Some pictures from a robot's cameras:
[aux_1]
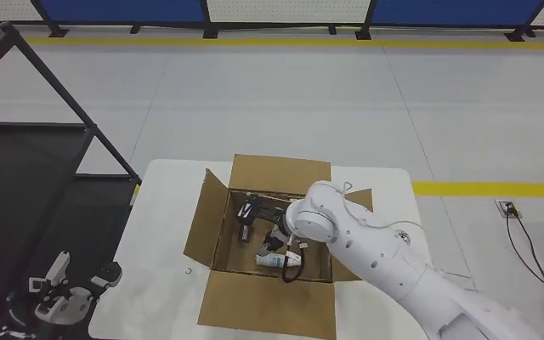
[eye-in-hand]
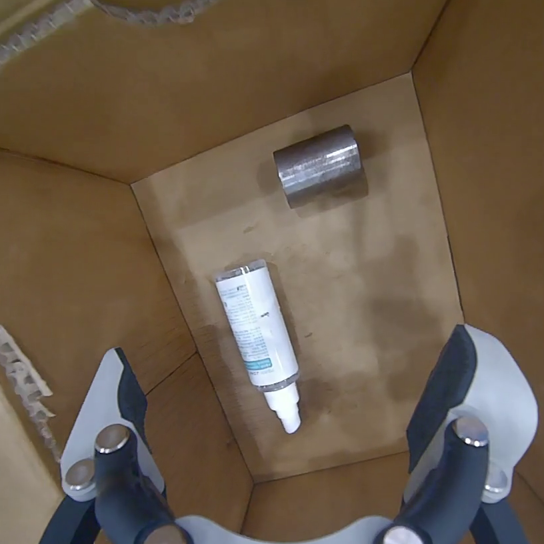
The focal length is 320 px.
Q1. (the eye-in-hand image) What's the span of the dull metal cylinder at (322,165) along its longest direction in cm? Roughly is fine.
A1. 5cm.

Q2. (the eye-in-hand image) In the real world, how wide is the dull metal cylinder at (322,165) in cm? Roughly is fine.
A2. 4cm.

